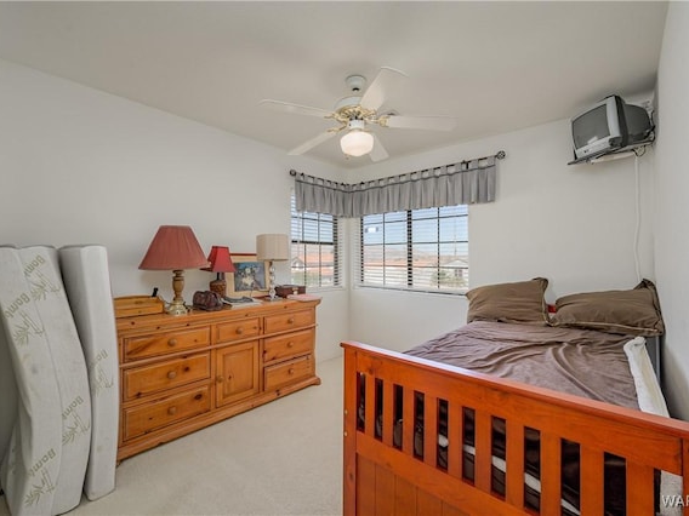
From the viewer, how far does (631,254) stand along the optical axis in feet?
8.65

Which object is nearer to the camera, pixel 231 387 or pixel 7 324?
pixel 7 324

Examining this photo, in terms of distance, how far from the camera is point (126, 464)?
2059 mm

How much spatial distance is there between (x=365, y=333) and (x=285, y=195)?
201 centimetres

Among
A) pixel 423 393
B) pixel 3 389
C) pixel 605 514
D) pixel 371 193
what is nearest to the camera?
pixel 605 514

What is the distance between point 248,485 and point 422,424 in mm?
1208

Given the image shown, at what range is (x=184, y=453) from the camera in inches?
85.3

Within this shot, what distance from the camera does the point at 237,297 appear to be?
3.14 m

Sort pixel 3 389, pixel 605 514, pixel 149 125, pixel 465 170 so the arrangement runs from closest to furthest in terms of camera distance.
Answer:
pixel 605 514 < pixel 3 389 < pixel 149 125 < pixel 465 170

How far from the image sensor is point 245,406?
2706 millimetres

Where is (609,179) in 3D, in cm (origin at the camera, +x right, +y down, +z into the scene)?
(216, -64, 273)

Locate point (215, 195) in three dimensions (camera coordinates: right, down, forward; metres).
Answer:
(-1.22, -0.59, 3.12)

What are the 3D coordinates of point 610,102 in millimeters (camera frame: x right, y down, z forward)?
(1886, -1105, 2372)

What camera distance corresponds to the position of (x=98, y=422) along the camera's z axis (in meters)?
1.81

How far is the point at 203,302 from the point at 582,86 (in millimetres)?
3236

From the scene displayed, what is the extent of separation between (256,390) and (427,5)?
290 cm

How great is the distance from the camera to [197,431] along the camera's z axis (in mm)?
2415

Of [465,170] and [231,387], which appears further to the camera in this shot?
[465,170]

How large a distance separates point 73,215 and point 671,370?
12.6 feet

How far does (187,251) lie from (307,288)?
182cm

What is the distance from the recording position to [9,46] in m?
1.91

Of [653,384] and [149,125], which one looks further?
[149,125]

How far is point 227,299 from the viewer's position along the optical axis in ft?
9.88
